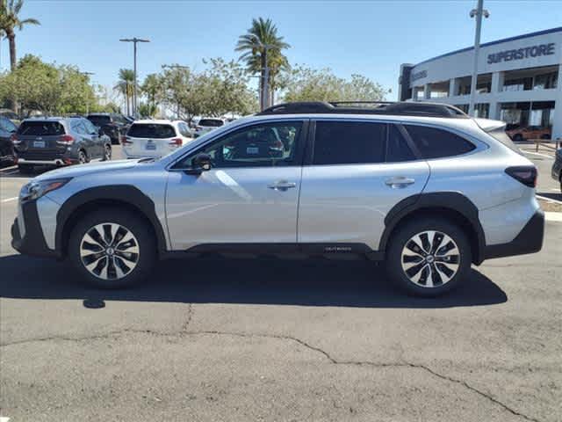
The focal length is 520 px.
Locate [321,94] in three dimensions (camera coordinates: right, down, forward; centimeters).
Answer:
(430, -1224, 5425)

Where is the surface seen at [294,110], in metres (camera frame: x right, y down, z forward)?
(0.14, -1.01, 5.18)

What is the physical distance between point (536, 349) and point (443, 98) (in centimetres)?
6046

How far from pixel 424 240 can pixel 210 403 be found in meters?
2.66

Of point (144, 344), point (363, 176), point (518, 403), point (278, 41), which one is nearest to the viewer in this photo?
point (518, 403)

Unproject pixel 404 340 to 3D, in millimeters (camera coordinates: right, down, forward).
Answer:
(969, 1017, 4051)

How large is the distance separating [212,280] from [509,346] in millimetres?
2916

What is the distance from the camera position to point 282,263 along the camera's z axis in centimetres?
611

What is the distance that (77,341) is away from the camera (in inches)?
156

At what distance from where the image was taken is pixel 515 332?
4246 mm

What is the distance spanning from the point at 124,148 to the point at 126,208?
31.3ft

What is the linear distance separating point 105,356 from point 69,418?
2.50ft

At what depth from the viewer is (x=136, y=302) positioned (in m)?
4.78

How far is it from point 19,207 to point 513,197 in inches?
186

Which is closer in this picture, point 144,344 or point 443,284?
point 144,344

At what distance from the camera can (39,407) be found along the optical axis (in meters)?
3.09

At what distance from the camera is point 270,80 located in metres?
54.3

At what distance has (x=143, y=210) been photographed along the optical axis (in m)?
4.87

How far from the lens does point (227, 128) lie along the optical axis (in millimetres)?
4977

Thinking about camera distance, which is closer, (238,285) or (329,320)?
(329,320)

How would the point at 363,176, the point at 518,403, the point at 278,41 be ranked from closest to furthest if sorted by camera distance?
the point at 518,403 < the point at 363,176 < the point at 278,41

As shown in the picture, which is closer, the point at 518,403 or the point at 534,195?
the point at 518,403

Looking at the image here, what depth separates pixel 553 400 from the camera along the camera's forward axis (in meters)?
3.22
